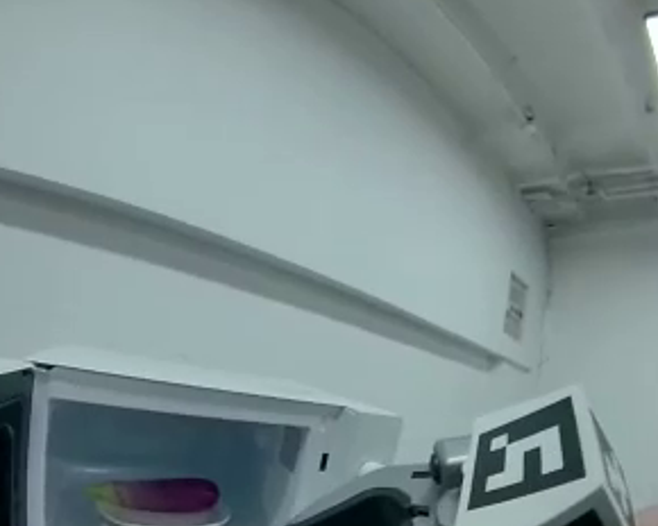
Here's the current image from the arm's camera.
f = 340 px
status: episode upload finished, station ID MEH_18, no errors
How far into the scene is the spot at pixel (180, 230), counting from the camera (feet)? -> 4.5 ft
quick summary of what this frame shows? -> An open white microwave-like box with a purple and green eggplant-shaped item on a dish inside, next to a gripper part with a black and white fiducial marker, in a white-walled room.
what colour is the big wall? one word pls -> White
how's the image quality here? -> a bit soft and low-res
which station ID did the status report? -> The station ID is MEH_18.
